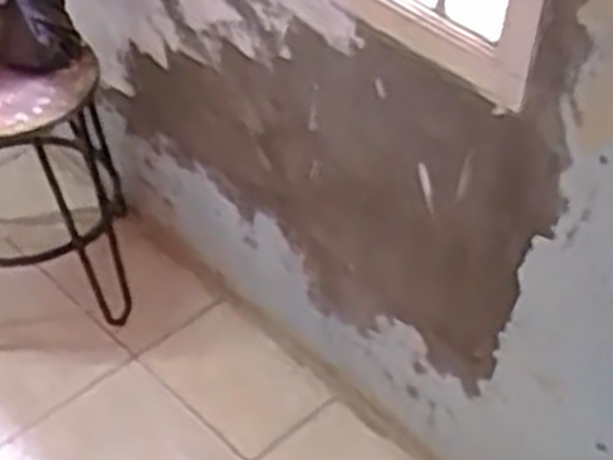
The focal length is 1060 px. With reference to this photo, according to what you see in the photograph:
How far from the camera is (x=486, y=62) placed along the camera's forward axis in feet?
4.033

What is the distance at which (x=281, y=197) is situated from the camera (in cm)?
169.4

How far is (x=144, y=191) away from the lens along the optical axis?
199.7cm

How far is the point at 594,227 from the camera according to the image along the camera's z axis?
116.4 centimetres

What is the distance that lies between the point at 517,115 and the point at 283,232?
60.9 cm

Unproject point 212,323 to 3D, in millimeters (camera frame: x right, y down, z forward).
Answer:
(-171, 171, 1938)

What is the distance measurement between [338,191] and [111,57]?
0.579 m

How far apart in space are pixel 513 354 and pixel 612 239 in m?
0.297

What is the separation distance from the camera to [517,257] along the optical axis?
130.1 centimetres

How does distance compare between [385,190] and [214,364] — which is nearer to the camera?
[385,190]

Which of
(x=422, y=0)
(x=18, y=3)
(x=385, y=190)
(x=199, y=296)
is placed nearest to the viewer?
(x=422, y=0)

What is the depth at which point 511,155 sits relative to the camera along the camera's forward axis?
4.057 feet

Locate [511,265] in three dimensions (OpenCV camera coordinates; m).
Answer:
(0.254, 0.044, 1.319)

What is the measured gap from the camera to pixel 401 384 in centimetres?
163.9

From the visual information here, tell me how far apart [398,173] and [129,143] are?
70.0 cm

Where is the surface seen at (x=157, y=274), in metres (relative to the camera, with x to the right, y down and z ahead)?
(-0.265, 0.079, 1.891)

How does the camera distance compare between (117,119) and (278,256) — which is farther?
(117,119)

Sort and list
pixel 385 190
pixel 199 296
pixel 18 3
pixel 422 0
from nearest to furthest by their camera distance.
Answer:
pixel 422 0 < pixel 385 190 < pixel 18 3 < pixel 199 296

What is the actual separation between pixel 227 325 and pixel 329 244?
1.167ft

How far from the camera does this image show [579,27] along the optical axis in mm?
1057

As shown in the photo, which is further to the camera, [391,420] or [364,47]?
[391,420]

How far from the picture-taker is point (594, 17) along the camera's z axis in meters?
1.026

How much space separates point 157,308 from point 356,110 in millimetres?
630
